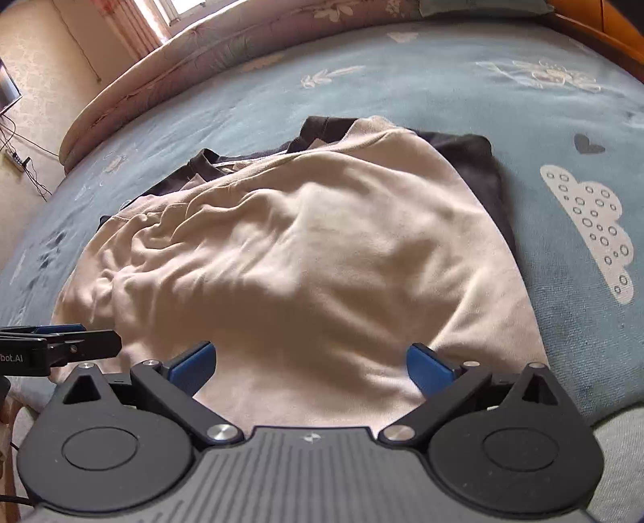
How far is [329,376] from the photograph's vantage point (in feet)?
0.517

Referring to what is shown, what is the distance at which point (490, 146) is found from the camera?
0.709 feet

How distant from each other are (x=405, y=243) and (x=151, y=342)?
0.207m

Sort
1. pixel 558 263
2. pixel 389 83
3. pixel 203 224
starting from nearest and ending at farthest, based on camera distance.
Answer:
pixel 558 263, pixel 203 224, pixel 389 83

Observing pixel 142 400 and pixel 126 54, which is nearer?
pixel 142 400

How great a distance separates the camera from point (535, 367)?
0.246 ft

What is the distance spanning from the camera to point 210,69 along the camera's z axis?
807 mm

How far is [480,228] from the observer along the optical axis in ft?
0.531

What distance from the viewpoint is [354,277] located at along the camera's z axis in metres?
0.176

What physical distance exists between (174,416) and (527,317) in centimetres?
14.8

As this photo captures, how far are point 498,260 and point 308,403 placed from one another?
0.131m

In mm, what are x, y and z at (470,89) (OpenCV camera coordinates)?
(225, -264, 320)

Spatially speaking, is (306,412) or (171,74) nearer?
(306,412)

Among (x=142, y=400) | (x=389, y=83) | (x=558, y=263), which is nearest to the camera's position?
(x=142, y=400)

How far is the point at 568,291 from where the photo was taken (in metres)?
0.133

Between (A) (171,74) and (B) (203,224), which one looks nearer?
(B) (203,224)

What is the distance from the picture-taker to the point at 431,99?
33.0 centimetres

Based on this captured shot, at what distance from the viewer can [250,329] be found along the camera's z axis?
19.1 centimetres

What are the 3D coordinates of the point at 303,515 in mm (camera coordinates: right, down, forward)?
(-1, 38, 36)

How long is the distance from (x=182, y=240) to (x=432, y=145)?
0.247 metres

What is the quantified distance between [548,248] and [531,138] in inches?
6.11

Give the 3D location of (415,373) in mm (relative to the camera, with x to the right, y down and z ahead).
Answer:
(47, 44, 125)

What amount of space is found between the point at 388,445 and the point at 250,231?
201mm
